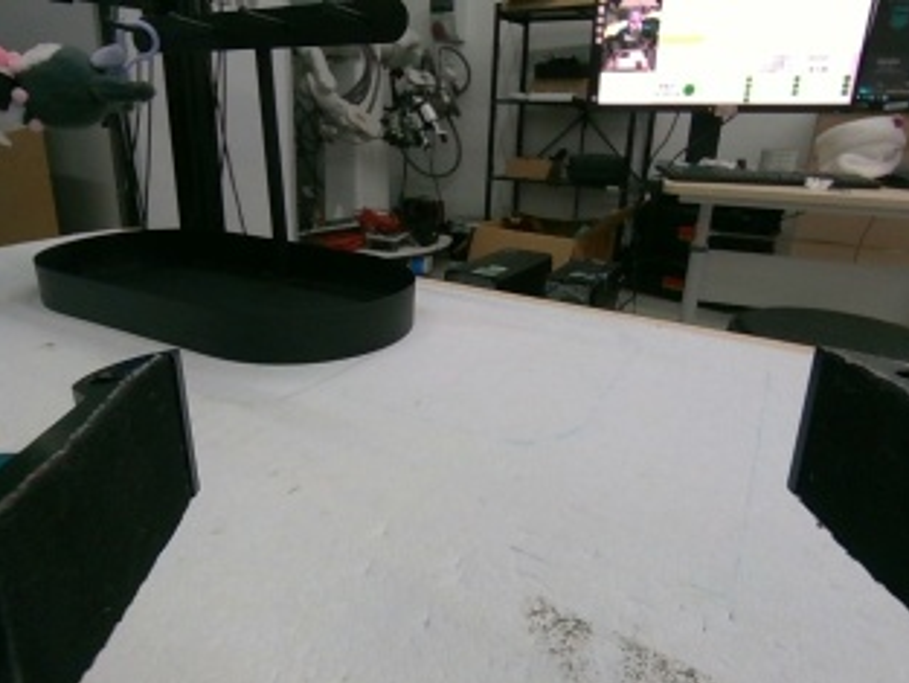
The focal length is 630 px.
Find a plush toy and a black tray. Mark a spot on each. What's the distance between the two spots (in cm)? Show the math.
Plush toy: pixel (76, 88), depth ≈ 44.6 cm
Black tray: pixel (242, 289), depth ≈ 48.4 cm
Offset in the image plane ≈ 17.6 cm
Depth offset = 48.4 − 44.6 = 3.8 cm
Distance = √(offset in the image plane² + depth offset²) = √(17.6² + 3.8²) = 18.0 cm
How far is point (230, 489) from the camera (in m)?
0.235
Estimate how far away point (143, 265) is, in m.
0.537
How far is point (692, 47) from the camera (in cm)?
151.0
